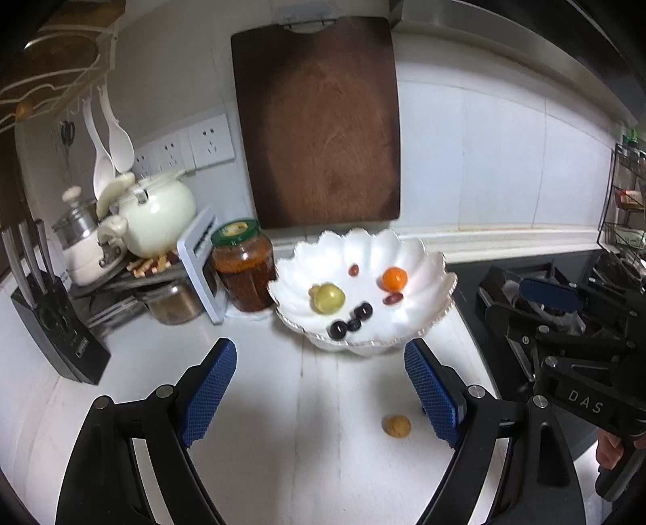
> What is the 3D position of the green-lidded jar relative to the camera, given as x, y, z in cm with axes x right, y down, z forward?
(-11.4, -3.2, 35.5)
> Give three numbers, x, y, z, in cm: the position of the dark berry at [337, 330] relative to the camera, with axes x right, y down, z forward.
(2.4, 7.7, 33.1)
